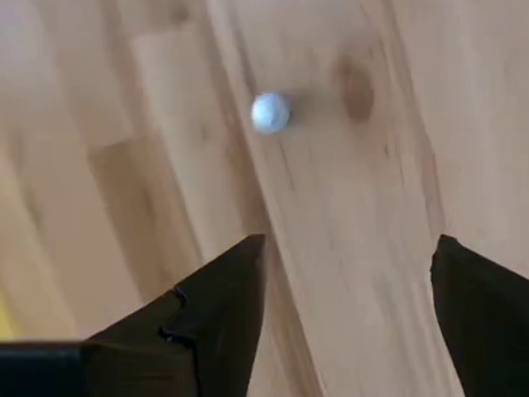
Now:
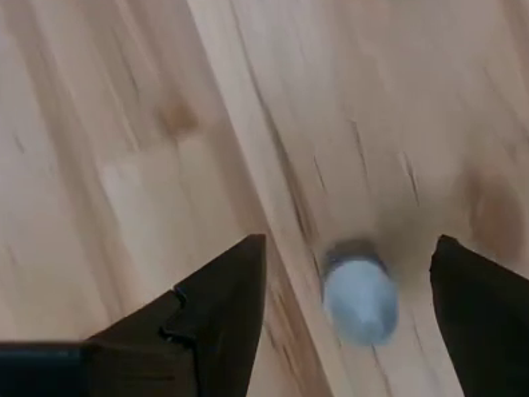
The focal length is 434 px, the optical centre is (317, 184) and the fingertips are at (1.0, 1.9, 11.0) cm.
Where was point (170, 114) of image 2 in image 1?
[174, 9]
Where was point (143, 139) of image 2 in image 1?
[158, 23]
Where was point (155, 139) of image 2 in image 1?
[165, 24]
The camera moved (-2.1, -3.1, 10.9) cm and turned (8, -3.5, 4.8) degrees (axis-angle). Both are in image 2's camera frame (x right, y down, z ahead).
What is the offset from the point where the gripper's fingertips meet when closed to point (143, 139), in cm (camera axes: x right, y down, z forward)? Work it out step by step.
In image 1: (158, 23)
Lens distortion: small
With the camera's turn undone = (158, 23) rotated by (-8, 3.5, -4.8) degrees = (183, 103)
Disparity in x = 183 - 143 = 40 px
Pixels from centre = 183 - 317 = -134 px
Depth = (focal length * move right - pixels from centre * move ahead) / disparity = (434 * (-2.1) - (-134) * 10.9) / 40 = (-911.4 - (-1460.6)) / 40 = 549.2 / 40 = 13.7 cm
Right of the camera = (x - centre x) * depth / focal length = (143 - 317) * 13.7 / 434 = -5.5 cm
Down from the camera = (y - centre y) * depth / focal length = (139 - 184) * 13.7 / 434 = -1.4 cm
Offset = (right, down, depth) - fingertips = (-5.5, -1.4, 13.7) - (1.0, 1.9, 11.0) = (-6.5, -3.3, 2.7) cm
Would closing now pinch that exact spot? no
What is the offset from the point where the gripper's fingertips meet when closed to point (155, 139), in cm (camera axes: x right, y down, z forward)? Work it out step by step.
In image 1: (165, 24)
Lens distortion: small
With the camera's turn undone = (165, 24) rotated by (-8, 3.5, -4.8) degrees = (190, 103)
Disparity in y = 103 - 139 = -36 px
Pixels from centre = 103 - 184 = -81 px
Depth = (focal length * move down - pixels from centre * move ahead) / disparity = (434 * (-3.1) - (-81) * 10.9) / (-36) = (-1345.4 - (-882.9)) / (-36) = -462.5 / (-36) = 12.8 cm
Right of the camera = (x - centre x) * depth / focal length = (155 - 317) * 12.8 / 434 = -4.8 cm
Down from the camera = (y - centre y) * depth / focal length = (139 - 184) * 12.8 / 434 = -1.3 cm
Offset = (right, down, depth) - fingertips = (-4.8, -1.3, 12.8) - (1.0, 1.9, 11.0) = (-5.8, -3.2, 1.8) cm
Would closing now pinch that exact spot? no
